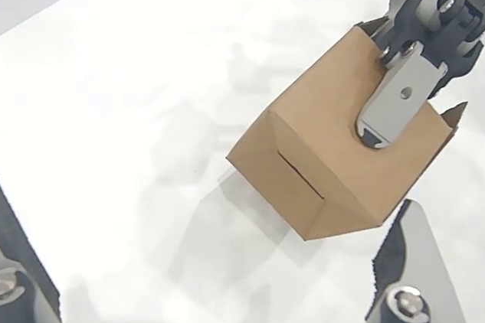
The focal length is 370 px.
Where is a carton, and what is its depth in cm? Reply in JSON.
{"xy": [314, 164], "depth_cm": 19.3}
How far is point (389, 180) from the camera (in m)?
0.19
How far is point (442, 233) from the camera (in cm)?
32.9
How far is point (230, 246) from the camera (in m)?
0.26
